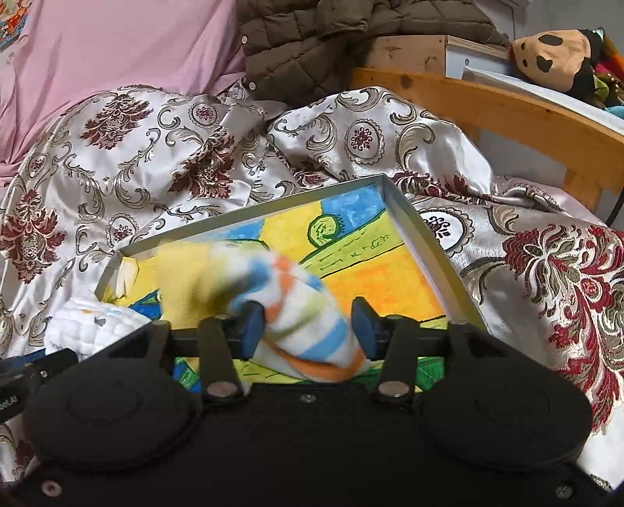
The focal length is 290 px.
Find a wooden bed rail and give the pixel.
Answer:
[507,105]

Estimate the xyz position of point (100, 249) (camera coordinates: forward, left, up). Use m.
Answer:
(0.371, 0.342, 0.000)

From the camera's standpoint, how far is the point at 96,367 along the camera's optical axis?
52mm

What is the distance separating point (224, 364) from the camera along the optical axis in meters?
0.069

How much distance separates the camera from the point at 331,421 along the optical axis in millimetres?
48

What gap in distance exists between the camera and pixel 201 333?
0.086m

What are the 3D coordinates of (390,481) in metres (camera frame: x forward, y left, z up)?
(0.034, -0.012, -0.036)

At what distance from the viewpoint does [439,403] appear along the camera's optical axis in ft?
0.162

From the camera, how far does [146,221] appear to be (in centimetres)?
40.8

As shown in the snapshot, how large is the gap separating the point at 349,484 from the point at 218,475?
21 mm

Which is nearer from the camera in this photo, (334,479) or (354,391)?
(334,479)

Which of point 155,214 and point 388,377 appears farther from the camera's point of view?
point 155,214

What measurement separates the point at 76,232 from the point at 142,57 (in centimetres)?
65.2

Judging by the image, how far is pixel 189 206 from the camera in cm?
43.4

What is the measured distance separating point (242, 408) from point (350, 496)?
29 millimetres

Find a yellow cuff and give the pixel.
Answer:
(185, 276)

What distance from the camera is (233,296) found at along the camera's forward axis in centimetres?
13.1

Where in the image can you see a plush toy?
(553,58)
